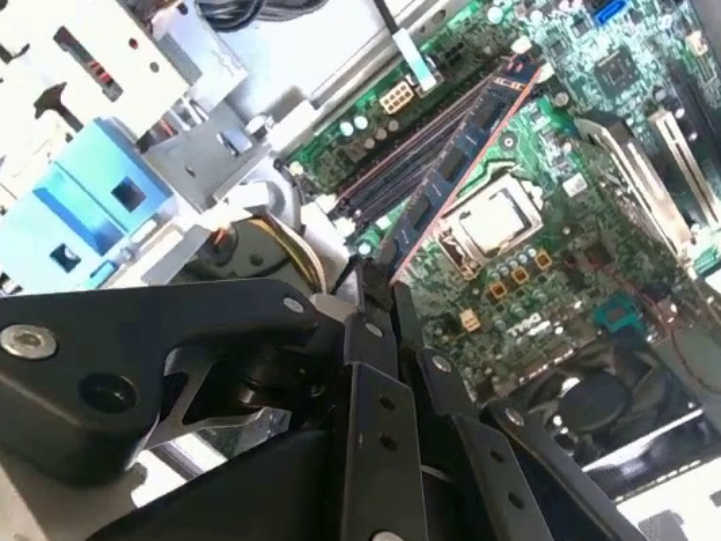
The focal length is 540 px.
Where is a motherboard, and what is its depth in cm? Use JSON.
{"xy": [629, 179], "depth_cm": 28.1}
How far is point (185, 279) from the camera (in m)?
0.403
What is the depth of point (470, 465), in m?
0.086
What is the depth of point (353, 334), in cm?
11.8
